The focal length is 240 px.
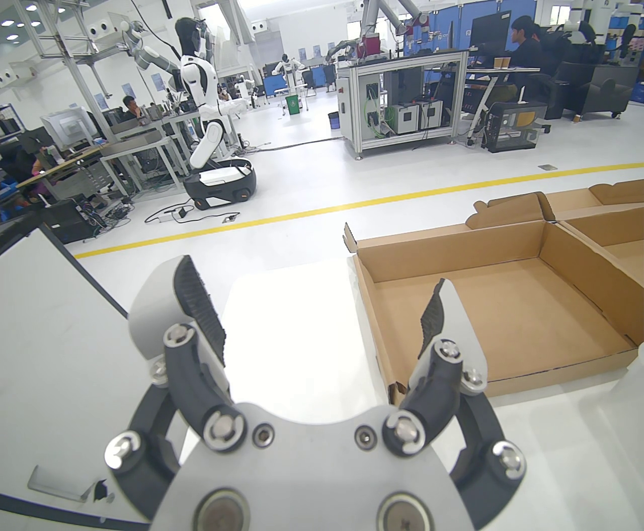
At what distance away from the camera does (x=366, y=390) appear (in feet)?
0.952

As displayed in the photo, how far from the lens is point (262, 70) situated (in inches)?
225.46

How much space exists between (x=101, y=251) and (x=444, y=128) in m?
3.876

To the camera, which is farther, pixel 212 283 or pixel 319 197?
pixel 319 197

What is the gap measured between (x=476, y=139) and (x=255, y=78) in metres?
5.626

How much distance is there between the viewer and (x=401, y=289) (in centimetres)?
39.0

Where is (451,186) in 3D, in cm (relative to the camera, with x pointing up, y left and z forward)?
(70.3, -117.4, 202.1)

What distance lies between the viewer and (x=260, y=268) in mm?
1628

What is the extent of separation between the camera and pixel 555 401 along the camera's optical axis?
0.235 m

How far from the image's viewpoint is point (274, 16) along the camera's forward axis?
4.660 meters

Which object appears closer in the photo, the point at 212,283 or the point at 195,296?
the point at 195,296

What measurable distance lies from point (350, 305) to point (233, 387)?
0.209 metres

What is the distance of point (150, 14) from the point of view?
3.589 m

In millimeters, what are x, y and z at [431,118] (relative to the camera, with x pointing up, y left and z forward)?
(1719, -1343, 2665)

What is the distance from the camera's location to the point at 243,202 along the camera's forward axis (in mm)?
2472

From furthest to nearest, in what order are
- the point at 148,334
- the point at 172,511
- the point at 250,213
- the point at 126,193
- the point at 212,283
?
the point at 126,193 → the point at 250,213 → the point at 212,283 → the point at 148,334 → the point at 172,511

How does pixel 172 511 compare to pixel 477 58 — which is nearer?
pixel 172 511

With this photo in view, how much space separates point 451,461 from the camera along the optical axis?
0.701ft

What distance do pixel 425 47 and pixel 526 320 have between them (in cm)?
359.8

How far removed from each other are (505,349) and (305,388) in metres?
0.252

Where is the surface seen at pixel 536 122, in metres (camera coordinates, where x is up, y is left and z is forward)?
(1.533, -2.337, 2.323)

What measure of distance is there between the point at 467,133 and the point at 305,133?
2.476 meters

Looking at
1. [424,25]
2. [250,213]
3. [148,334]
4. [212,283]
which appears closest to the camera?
[148,334]
